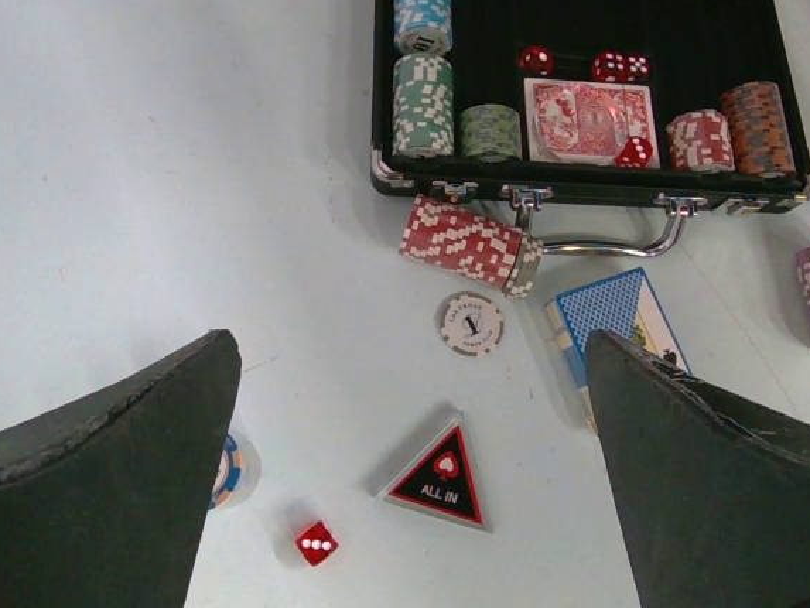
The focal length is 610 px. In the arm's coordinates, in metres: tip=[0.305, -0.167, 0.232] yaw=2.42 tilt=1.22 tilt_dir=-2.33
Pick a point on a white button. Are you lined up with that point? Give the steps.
White button: pixel (471, 323)
Where the gripper would land if lowered vertically: (373, 425)
Gap right in the image ~ 0.060 m
Gap up in the image ~ 0.062 m
Image right, in the arm's axes = (cos(yaw), sin(yaw)) = (cos(2.42), sin(2.42)) = (-0.751, 0.661)
Image up, in the arm's axes = (-sin(yaw), cos(yaw)) = (-0.661, -0.751)
Move = gap right * image right + gap up * image up = 0.060 * (-0.751, 0.661) + 0.062 * (-0.661, -0.751) = (-0.086, -0.007) m
Target = tip + move = (0.305, -0.167) + (-0.086, -0.007) = (0.219, -0.174) m
Length of the move = sqrt((-0.086)**2 + (-0.007)**2) = 0.086 m
Lined up (within 0.02 m)? 0.086 >= 0.02, so no
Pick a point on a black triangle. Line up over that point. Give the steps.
Black triangle: pixel (441, 467)
Where the gripper would land if lowered vertically: (373, 425)
Gap right in the image ~ 0.040 m
Gap up in the image ~ -0.024 m
Image right, in the arm's axes = (cos(yaw), sin(yaw)) = (cos(2.42), sin(2.42)) = (-0.751, 0.661)
Image up, in the arm's axes = (-sin(yaw), cos(yaw)) = (-0.661, -0.751)
Move = gap right * image right + gap up * image up = 0.040 * (-0.751, 0.661) + (-0.024) * (-0.661, -0.751) = (-0.014, 0.044) m
Target = tip + move = (0.305, -0.167) + (-0.014, 0.044) = (0.291, -0.123) m
Length of the move = sqrt((-0.014)**2 + 0.044**2) = 0.046 m
Already lined up (within 0.02 m)? 0.046 >= 0.02, so no
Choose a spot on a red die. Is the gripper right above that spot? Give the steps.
Red die: pixel (315, 542)
Where the gripper would land if lowered vertically: (373, 425)
Gap right in the image ~ -0.030 m
Gap up in the image ~ -0.063 m
Image right, in the arm's axes = (cos(yaw), sin(yaw)) = (cos(2.42), sin(2.42)) = (-0.751, 0.661)
Image up, in the arm's axes = (-sin(yaw), cos(yaw)) = (-0.661, -0.751)
Move = gap right * image right + gap up * image up = -0.030 * (-0.751, 0.661) + (-0.063) * (-0.661, -0.751) = (0.064, 0.027) m
Target = tip + move = (0.305, -0.167) + (0.064, 0.027) = (0.369, -0.140) m
Length of the move = sqrt(0.064**2 + 0.027**2) = 0.069 m
Lined up (within 0.02 m)? 0.069 >= 0.02, so no
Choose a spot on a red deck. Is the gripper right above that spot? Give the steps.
Red deck: pixel (576, 106)
Where the gripper would land if lowered vertically: (373, 425)
Gap right in the image ~ 0.131 m
Gap up in the image ~ 0.205 m
Image right, in the arm's axes = (cos(yaw), sin(yaw)) = (cos(2.42), sin(2.42)) = (-0.751, 0.661)
Image up, in the arm's axes = (-sin(yaw), cos(yaw)) = (-0.661, -0.751)
Move = gap right * image right + gap up * image up = 0.131 * (-0.751, 0.661) + 0.205 * (-0.661, -0.751) = (-0.234, -0.067) m
Target = tip + move = (0.305, -0.167) + (-0.234, -0.067) = (0.071, -0.234) m
Length of the move = sqrt((-0.234)**2 + (-0.067)**2) = 0.243 m
Lined up (within 0.02 m)? 0.243 >= 0.02, so no
